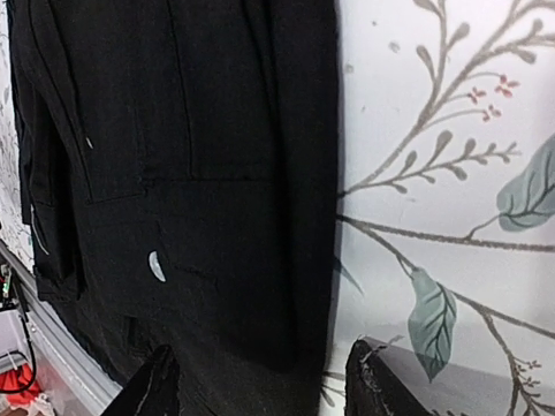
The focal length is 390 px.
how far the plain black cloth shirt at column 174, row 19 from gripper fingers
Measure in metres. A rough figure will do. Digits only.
0.10

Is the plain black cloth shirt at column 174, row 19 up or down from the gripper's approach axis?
up

